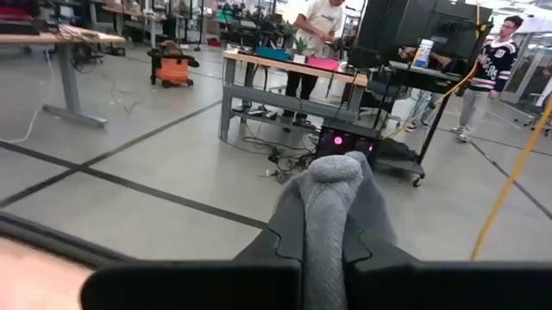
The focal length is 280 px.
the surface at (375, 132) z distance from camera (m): 2.15
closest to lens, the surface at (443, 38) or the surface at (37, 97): surface at (443, 38)
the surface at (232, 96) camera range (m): 2.49
